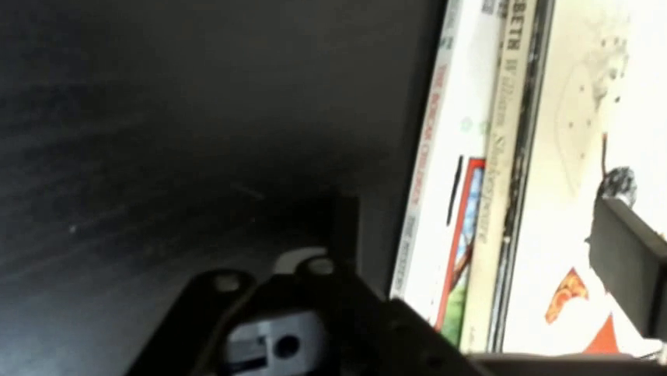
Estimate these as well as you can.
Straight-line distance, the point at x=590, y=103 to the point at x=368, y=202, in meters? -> 0.074
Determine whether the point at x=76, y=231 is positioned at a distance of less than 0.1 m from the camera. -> no
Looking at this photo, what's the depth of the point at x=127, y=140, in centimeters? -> 12.9
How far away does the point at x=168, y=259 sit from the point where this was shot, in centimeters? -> 14.0
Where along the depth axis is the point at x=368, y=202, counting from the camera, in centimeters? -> 16.7
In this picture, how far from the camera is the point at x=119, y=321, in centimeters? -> 13.8
